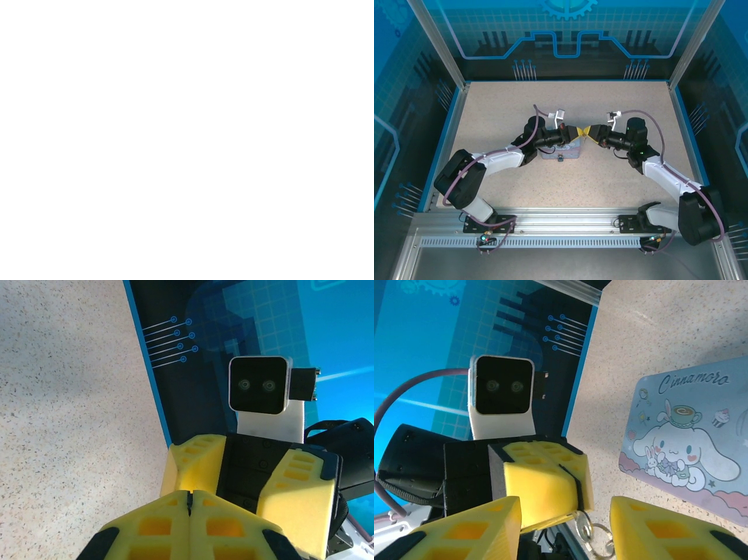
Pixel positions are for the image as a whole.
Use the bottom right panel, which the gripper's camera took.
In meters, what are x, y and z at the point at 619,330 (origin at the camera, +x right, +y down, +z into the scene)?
(0.142, -0.228, 0.564)

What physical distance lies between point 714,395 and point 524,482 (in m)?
0.18

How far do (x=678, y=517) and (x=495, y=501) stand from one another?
6.2 centimetres

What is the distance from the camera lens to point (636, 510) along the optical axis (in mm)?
76

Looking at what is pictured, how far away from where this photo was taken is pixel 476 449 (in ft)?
0.51

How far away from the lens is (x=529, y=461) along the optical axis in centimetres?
12.2

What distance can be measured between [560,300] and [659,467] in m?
0.71

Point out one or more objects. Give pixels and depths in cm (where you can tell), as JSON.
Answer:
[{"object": "key ring", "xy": [586, 529]}, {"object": "pale blue tin", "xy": [689, 443], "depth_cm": 21.2}]

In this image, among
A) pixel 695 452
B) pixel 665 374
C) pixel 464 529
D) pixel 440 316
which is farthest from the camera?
pixel 440 316

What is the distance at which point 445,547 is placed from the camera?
2.31 inches

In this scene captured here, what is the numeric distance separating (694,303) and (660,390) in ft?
0.62

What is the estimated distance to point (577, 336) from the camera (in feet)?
2.65

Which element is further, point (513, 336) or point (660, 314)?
point (513, 336)

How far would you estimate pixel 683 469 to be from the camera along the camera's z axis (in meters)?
0.21

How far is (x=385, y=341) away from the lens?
0.63 m

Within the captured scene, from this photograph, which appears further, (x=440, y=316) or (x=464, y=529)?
(x=440, y=316)

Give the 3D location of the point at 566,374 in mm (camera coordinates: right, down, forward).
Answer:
(17, -171, 810)

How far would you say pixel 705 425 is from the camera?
0.657 ft
